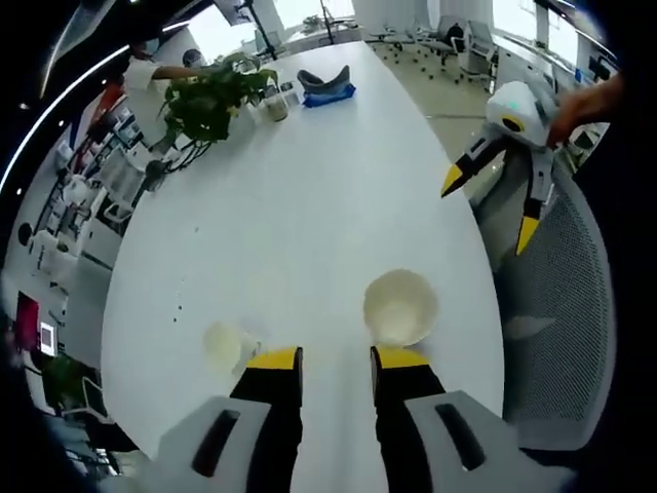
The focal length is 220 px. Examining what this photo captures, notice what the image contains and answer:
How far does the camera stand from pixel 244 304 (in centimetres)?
34.7

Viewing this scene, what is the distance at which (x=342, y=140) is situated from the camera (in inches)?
19.23

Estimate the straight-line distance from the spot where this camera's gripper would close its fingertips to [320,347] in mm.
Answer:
194

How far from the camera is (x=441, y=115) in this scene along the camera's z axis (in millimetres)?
1614

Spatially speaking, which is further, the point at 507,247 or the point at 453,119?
the point at 453,119

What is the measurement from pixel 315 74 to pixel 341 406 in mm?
1188

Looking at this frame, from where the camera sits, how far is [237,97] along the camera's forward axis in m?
0.492

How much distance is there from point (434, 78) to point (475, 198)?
9.682 ft

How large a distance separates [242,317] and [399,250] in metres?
0.287

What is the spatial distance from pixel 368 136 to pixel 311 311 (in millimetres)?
416

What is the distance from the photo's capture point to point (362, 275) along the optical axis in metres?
0.328

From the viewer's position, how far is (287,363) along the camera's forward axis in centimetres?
9.2

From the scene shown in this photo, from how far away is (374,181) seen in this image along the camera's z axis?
0.407m

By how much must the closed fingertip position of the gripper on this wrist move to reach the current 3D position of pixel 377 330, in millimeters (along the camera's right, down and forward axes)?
(43, 29, 65)

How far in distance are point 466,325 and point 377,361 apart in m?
0.244

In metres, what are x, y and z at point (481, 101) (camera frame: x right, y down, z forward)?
(1.735, -1.688, 1.664)

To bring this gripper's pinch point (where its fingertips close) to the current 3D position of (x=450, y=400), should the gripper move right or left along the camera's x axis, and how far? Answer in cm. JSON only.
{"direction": "right", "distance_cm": 4.2}

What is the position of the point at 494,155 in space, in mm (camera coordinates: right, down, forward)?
(210, -117, 208)

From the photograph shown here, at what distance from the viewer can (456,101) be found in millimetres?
1709

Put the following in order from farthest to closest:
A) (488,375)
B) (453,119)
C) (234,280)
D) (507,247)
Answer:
1. (453,119)
2. (234,280)
3. (507,247)
4. (488,375)

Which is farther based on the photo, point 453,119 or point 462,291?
point 453,119

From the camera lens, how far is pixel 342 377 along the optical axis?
10.41 inches

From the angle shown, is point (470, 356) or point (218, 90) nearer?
point (470, 356)

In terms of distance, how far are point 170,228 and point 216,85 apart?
0.431 m

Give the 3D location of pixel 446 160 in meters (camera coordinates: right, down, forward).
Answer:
(0.239, -0.181, 0.394)

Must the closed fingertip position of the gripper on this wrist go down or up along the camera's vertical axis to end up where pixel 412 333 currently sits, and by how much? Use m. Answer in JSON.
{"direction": "down", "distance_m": 0.032}

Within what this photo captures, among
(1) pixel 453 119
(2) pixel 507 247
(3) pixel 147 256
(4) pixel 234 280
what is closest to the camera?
(2) pixel 507 247
